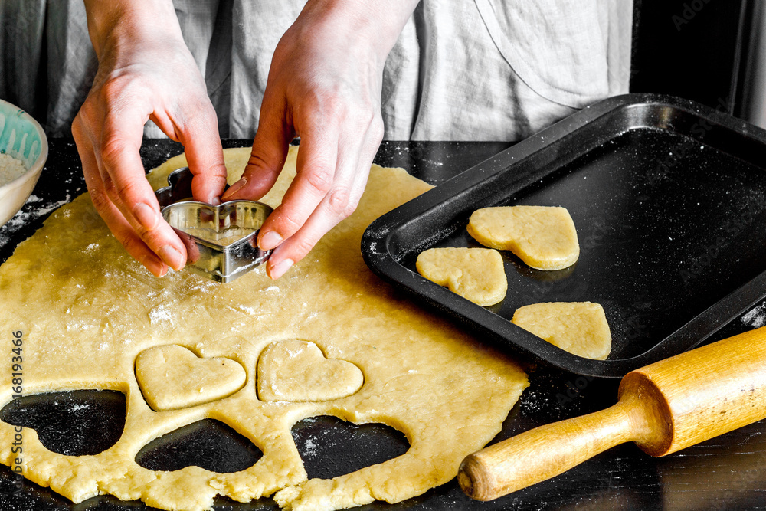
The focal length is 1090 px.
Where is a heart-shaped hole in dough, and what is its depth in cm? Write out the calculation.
Position in the image: (200, 450)
Edges: (139, 451), (258, 448)
Apparent span = sqrt((258 - 139)^2 + (451 - 448)^2) = 119 px
Actual span ≈ 5.6 cm
Depth = focal length * actual span / apparent span = 1090 * 5.6 / 119 = 51.3 cm
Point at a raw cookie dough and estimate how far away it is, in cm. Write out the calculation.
Position in the image: (528, 234)
Edges: (469, 220), (579, 247)
Apparent span = sqrt((579 - 469)^2 + (247 - 220)^2) = 113 px
Actual span ≈ 6.5 cm
Depth = focal length * actual span / apparent span = 1090 * 6.5 / 113 = 62.7 cm
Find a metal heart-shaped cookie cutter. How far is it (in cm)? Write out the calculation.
Position in the image: (214, 230)
Edges: (159, 188), (257, 265)
Apparent span = sqrt((257 - 159)^2 + (265 - 188)^2) = 125 px
Actual span ≈ 6.4 cm
Depth = focal length * actual span / apparent span = 1090 * 6.4 / 125 = 55.8 cm
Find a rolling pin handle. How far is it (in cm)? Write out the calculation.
Position in the image: (543, 452)
Edges: (460, 484), (633, 417)
Apparent span = sqrt((633 - 460)^2 + (484 - 417)^2) = 186 px
Actual span ≈ 7.9 cm
Depth = focal length * actual span / apparent span = 1090 * 7.9 / 186 = 46.3 cm
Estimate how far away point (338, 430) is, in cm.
52.4
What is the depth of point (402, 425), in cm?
51.9
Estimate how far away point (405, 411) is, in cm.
52.3
